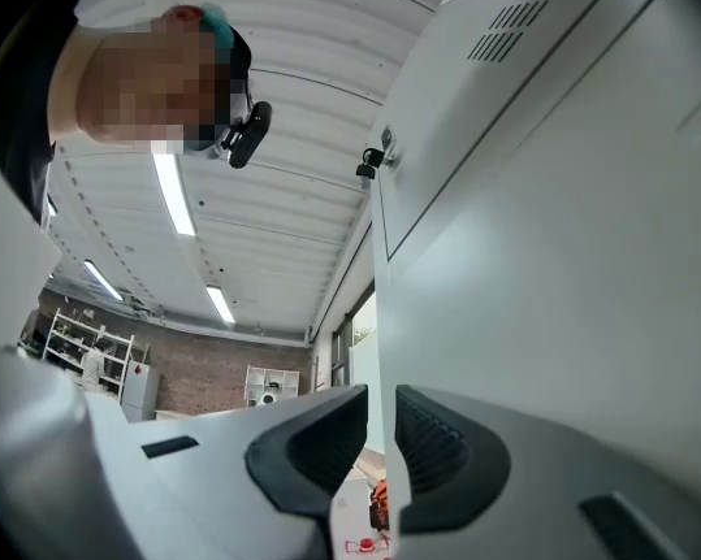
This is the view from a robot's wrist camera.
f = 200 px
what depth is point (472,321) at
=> 7.9cm
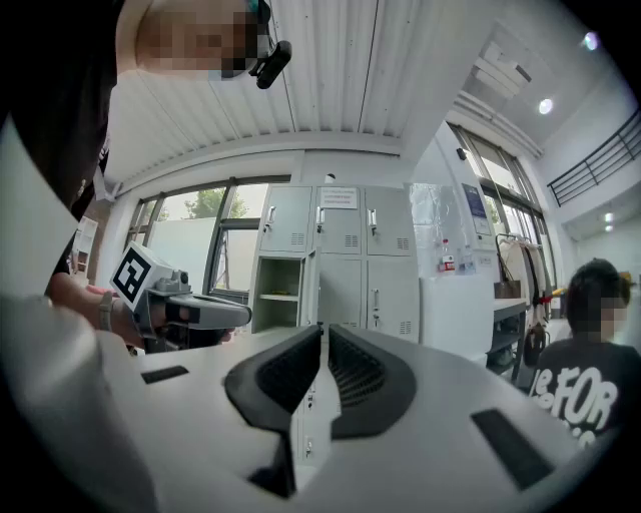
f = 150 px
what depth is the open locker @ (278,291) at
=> 111.4cm
